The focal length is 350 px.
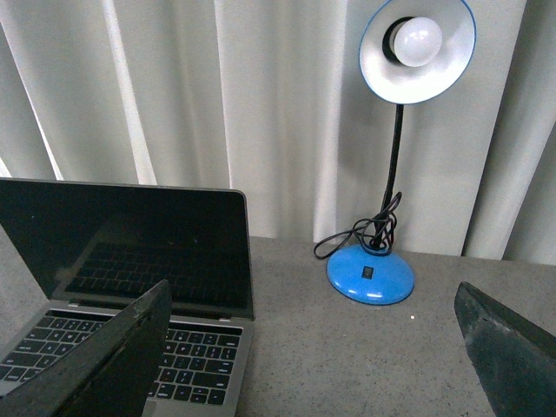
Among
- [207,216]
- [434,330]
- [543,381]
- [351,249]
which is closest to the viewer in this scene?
[543,381]

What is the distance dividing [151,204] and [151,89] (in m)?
0.267

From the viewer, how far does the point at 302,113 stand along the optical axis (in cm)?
57.4

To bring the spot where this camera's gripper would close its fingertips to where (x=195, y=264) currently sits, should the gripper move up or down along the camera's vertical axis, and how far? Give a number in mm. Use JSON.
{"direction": "down", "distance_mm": 41}

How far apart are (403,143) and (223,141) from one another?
11.86 inches

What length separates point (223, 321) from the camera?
0.470 meters

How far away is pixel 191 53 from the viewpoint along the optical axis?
0.550m

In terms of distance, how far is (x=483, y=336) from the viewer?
0.284 ft

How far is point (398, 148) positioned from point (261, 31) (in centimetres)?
25.5

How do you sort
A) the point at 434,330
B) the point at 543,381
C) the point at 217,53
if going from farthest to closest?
the point at 217,53 → the point at 434,330 → the point at 543,381

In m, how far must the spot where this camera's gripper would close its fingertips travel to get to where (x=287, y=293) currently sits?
0.446

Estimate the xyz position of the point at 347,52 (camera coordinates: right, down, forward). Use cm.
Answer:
(9.4, -21.7, 46.6)

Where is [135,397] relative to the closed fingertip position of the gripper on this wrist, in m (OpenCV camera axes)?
(-0.042, 0.021, -0.020)

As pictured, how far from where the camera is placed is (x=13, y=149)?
0.662m

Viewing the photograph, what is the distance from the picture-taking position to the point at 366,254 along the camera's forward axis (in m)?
0.567

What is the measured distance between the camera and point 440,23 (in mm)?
359

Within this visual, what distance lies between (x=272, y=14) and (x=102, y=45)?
281 millimetres

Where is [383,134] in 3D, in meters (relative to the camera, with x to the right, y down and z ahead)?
(0.165, -0.124, 0.543)

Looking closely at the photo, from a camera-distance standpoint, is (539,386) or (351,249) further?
(351,249)

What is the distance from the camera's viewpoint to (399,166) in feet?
1.832

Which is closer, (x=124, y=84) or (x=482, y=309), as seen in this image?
(x=482, y=309)

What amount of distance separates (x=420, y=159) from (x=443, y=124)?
2.44 inches

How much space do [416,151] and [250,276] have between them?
12.81 inches

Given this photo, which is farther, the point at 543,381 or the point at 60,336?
the point at 60,336

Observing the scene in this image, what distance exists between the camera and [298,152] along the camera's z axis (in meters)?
0.614

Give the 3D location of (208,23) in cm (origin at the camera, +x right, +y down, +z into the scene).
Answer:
(-10.5, -28.5, 51.6)

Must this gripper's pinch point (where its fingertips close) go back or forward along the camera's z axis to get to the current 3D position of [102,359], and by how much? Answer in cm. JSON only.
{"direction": "back", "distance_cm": 3.3}
